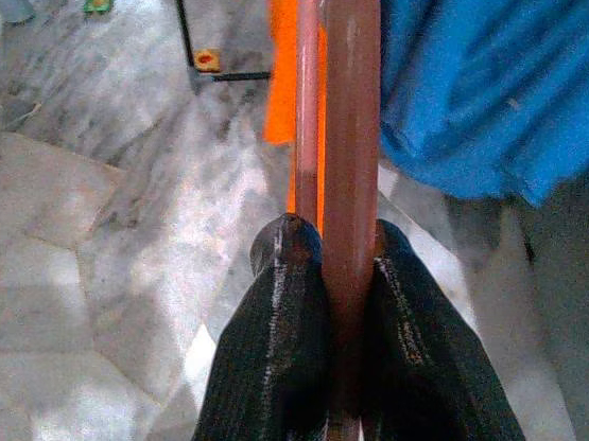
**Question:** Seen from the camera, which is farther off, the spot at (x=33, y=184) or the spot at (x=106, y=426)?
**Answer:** The spot at (x=33, y=184).

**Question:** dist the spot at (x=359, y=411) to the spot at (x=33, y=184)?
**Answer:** 39.5 in.

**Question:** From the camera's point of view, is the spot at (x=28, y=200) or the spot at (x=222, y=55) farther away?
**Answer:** The spot at (x=222, y=55).

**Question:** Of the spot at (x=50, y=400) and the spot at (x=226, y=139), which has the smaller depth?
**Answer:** The spot at (x=50, y=400).

